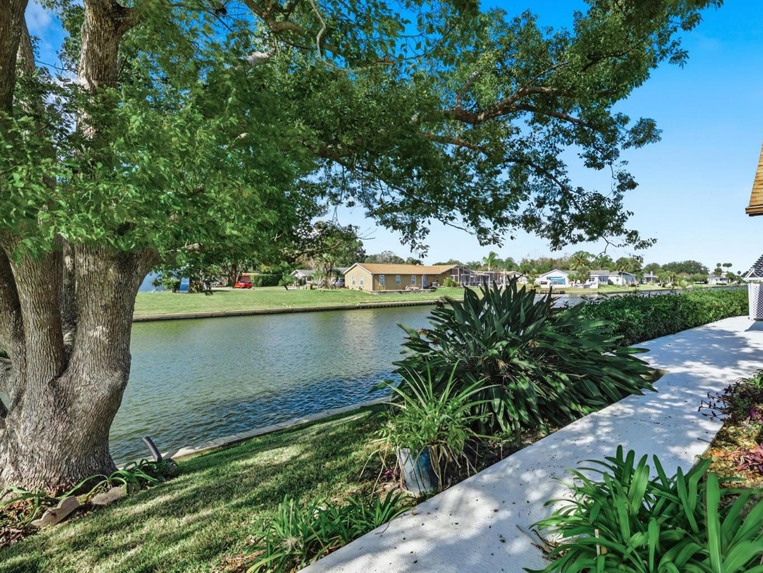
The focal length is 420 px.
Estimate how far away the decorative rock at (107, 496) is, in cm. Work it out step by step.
Edge pixels: (91, 504), (127, 488)
Actual span ≈ 32.3 cm
Span in pixels = √((127 - 91)² + (504 - 488)²) = 39 px
Distance from the camera = focal length × actual span / span in pixels = 420 × 32.3 / 39 = 347.8 cm
